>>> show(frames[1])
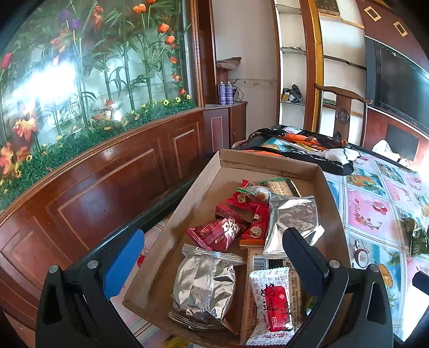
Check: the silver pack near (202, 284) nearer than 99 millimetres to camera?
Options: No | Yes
No

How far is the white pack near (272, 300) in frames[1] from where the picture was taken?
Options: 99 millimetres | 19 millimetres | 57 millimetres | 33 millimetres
99 millimetres

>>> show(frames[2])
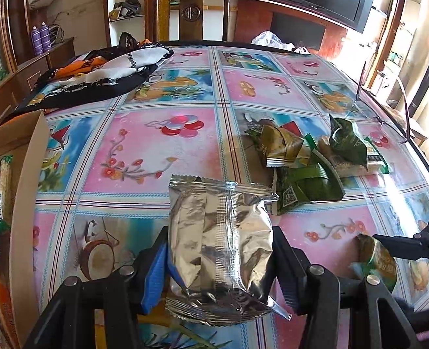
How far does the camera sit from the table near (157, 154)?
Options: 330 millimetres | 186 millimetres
186 millimetres

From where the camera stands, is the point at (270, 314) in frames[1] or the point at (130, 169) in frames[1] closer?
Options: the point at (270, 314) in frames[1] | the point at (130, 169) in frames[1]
the point at (270, 314) in frames[1]

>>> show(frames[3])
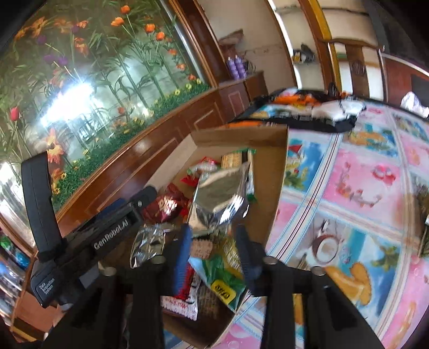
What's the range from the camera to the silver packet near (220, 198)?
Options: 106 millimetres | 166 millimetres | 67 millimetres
166 millimetres

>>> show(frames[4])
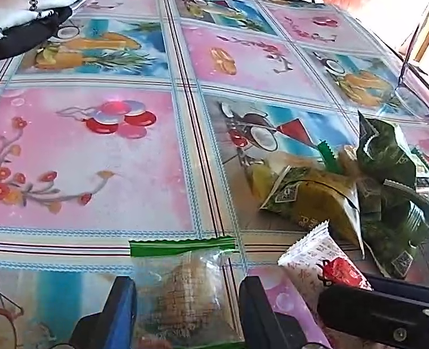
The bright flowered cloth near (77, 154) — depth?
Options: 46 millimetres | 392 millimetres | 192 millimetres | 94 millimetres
192 millimetres

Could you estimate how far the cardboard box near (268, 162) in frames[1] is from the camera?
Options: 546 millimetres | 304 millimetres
304 millimetres

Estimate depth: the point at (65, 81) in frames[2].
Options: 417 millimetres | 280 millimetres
280 millimetres

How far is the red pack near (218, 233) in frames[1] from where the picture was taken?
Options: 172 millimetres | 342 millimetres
172 millimetres

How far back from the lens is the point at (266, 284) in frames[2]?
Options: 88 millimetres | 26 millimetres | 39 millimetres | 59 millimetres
88 millimetres

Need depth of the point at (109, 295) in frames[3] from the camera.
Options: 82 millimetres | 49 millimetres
49 millimetres

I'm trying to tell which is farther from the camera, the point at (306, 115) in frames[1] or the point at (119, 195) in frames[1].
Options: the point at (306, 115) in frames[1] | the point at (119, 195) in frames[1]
the point at (306, 115) in frames[1]

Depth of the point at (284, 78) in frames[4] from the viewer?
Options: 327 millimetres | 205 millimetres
327 millimetres

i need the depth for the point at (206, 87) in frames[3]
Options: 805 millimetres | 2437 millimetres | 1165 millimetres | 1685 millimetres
1165 millimetres

